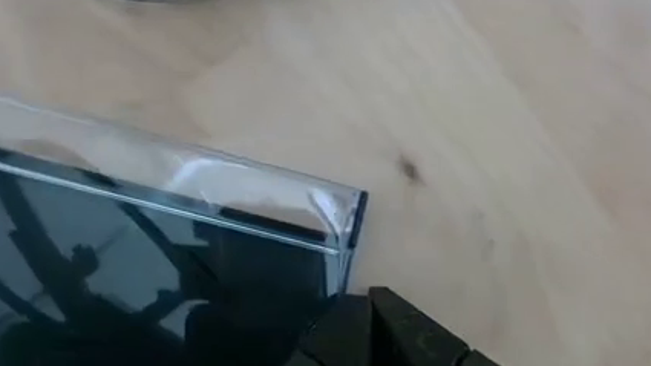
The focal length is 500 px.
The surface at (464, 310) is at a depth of eleven centimetres.
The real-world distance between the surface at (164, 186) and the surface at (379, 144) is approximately five centimetres.
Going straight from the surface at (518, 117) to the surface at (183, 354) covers nine centimetres.
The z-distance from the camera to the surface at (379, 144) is eleven centimetres.
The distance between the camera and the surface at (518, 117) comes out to eleven centimetres.
